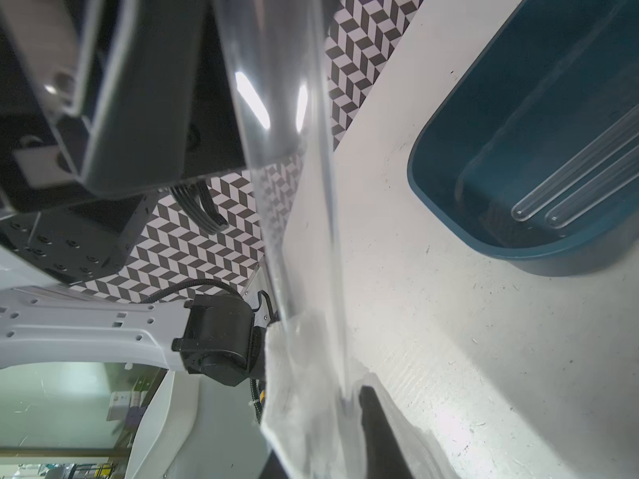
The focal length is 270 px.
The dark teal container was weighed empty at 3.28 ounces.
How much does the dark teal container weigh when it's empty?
The dark teal container weighs 3.28 ounces when empty.
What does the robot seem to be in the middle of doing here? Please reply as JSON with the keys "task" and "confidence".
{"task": "handling a clear tube-like item and a piece of white material over a work surface", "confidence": "medium"}
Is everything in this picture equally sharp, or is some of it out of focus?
The closest things are blurry
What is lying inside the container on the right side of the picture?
Clear, rounded-end tubes
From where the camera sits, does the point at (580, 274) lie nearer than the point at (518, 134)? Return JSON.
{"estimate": true}
